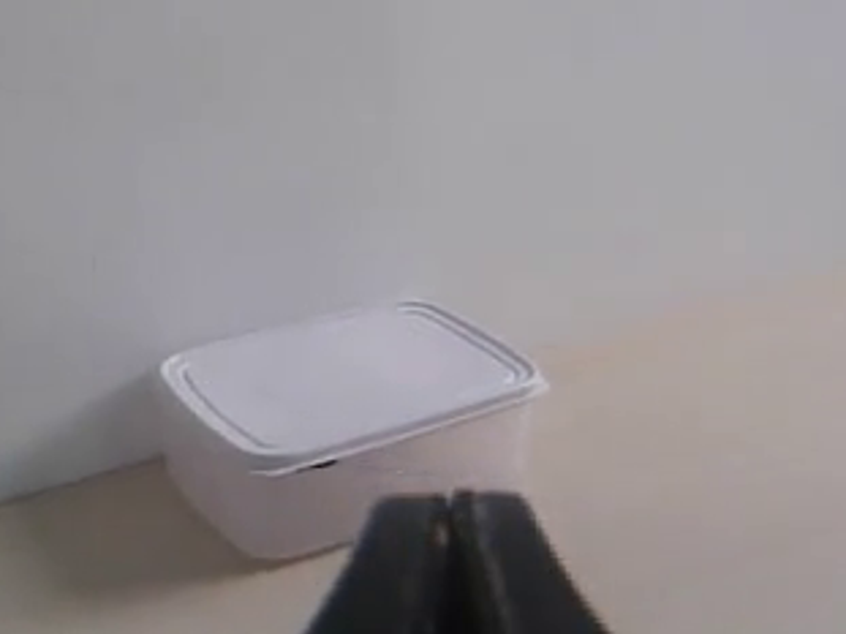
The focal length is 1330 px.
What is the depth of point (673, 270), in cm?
93.9
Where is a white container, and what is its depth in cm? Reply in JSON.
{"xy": [311, 420], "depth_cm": 66.2}
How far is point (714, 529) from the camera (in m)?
0.696
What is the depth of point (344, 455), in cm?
63.8
